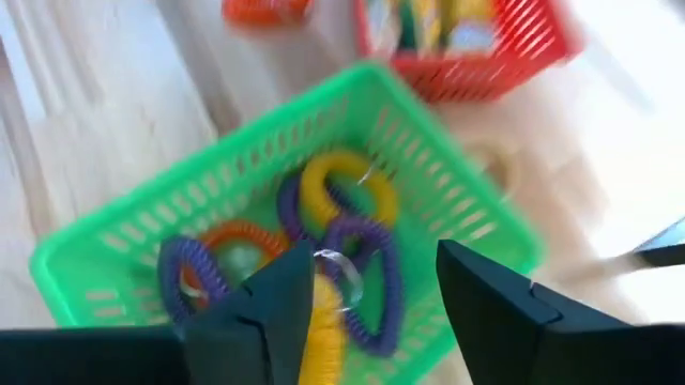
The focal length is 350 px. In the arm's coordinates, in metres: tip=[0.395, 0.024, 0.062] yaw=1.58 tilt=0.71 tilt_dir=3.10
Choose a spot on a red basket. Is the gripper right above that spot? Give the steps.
Red basket: pixel (536, 36)
Where the gripper would land: (368, 273)
Gap right in the picture ≈ 0.098 m
Gap up in the picture ≈ 0.132 m
Picture right, in the arm's axes = (cos(yaw), sin(yaw)) = (cos(1.58), sin(1.58)) = (-0.009, 1.000)
Picture up, in the arm's axes = (-sin(yaw), cos(yaw)) = (-1.000, -0.009)
Move = gap right · picture right + gap up · picture up = 0.098 · (-0.009, 1.000) + 0.132 · (-1.000, -0.009) = (-0.133, 0.097) m
Goal = tip + move = (0.395, 0.024) + (-0.133, 0.097) = (0.262, 0.121) m
Length of the move = √((-0.133)² + 0.097²) = 0.165 m
Lined up (within 0.02 m)? 0.165 ≥ 0.02, so no
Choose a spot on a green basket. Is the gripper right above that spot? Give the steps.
Green basket: pixel (360, 113)
Where the gripper would land: (368, 273)
Gap right in the picture ≈ -0.003 m
Gap up in the picture ≈ 0.077 m
Picture right, in the arm's axes = (cos(yaw), sin(yaw)) = (cos(1.58), sin(1.58)) = (-0.009, 1.000)
Picture up, in the arm's axes = (-sin(yaw), cos(yaw)) = (-1.000, -0.009)
Move = gap right · picture right + gap up · picture up = -0.003 · (-0.009, 1.000) + 0.077 · (-1.000, -0.009) = (-0.077, -0.004) m
Goal = tip + move = (0.395, 0.024) + (-0.077, -0.004) = (0.318, 0.020) m
Length of the move = √((-0.077)² + (-0.004)²) = 0.077 m
Lined up (within 0.02 m)? 0.077 ≥ 0.02, so no
